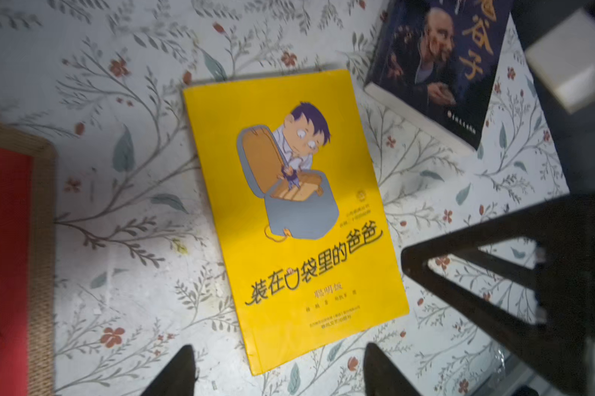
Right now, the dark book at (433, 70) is 11.9 inches from the gripper tips.
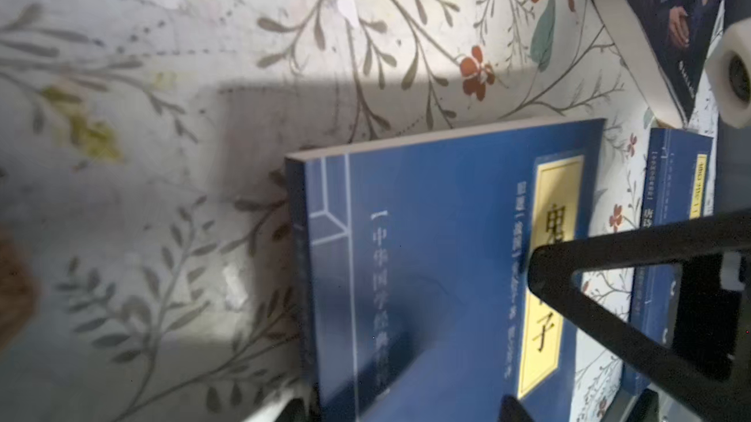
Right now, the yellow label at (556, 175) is 3.6 inches from the gripper tips.
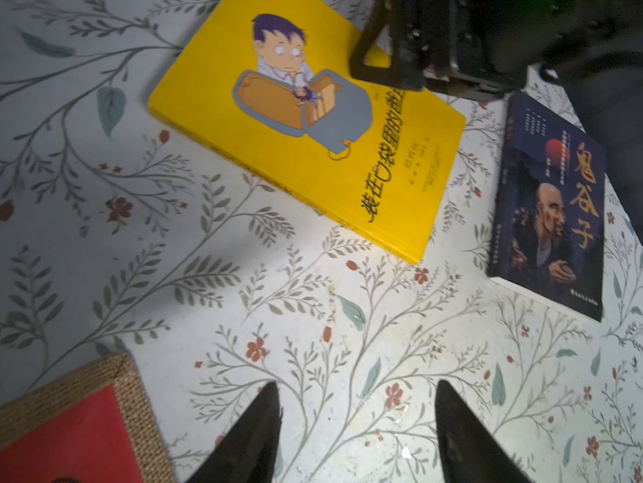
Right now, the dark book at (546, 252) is 10.5 inches from the gripper tips.
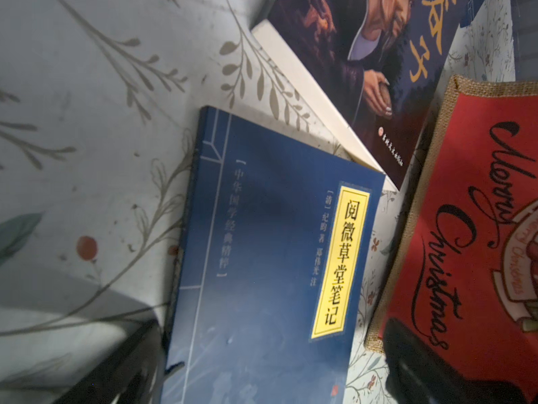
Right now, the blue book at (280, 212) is 1.9 inches from the gripper tips.
